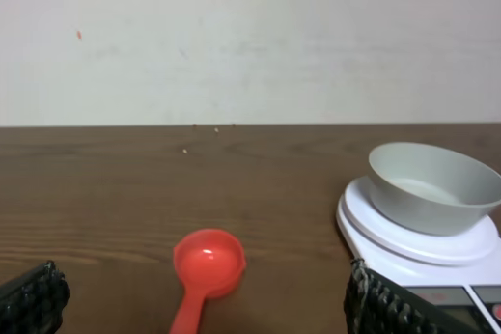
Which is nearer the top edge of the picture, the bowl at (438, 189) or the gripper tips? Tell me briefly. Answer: The bowl at (438, 189) is nearer the top of the picture than the gripper tips.
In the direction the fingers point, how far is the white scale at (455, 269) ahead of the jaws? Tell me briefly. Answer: Around 5.6 in forward.
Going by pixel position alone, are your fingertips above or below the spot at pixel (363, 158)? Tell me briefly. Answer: The fingertips appear below the spot at pixel (363, 158) in the picture.
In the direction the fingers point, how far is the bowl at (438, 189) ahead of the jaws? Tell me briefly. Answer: Around 9.3 in forward.
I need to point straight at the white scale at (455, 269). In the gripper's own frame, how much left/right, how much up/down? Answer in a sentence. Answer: It's 8.7 in right and 5.0 in down.
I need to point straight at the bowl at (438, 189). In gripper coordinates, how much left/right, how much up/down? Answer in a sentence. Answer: It's 10.2 in right and 3.8 in down.
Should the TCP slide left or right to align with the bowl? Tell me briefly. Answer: Right, no doubt.
